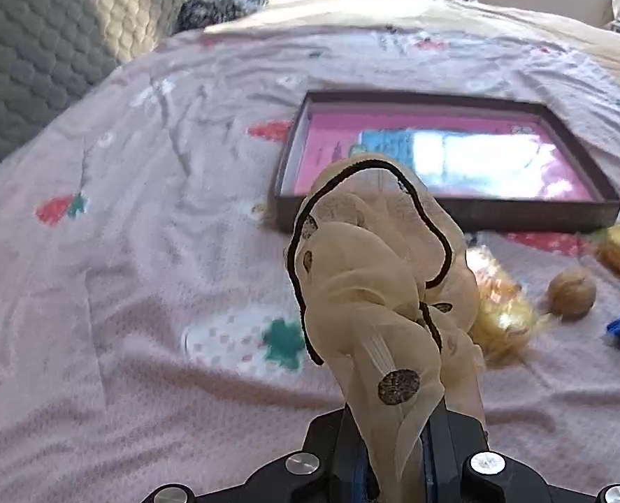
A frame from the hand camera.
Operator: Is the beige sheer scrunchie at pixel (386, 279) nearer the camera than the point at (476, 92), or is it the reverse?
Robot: The beige sheer scrunchie at pixel (386, 279) sits closer.
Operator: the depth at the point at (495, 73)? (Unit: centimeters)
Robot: Looks like 60.8 cm.
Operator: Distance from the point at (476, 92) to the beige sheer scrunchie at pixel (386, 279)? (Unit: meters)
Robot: I'd say 0.548 m.
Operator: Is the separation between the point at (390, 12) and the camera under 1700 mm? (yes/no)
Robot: Yes.
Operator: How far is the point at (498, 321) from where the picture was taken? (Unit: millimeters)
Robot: The depth is 221 mm.
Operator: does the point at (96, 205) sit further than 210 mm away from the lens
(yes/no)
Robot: Yes.
